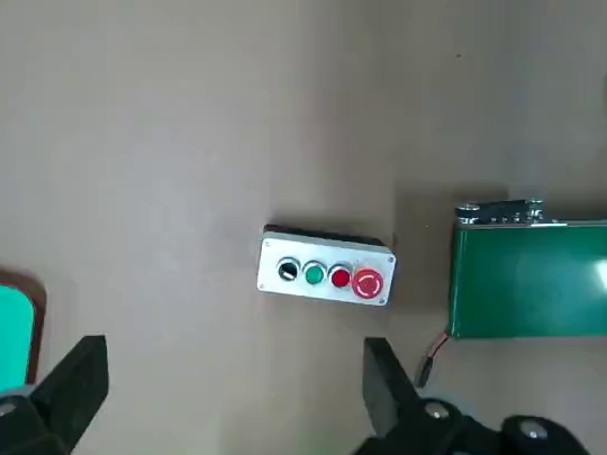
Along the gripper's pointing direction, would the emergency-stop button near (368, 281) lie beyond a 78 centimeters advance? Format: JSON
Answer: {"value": false}
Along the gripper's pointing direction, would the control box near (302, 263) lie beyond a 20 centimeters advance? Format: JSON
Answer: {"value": true}
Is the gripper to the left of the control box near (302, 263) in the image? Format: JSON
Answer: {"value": true}
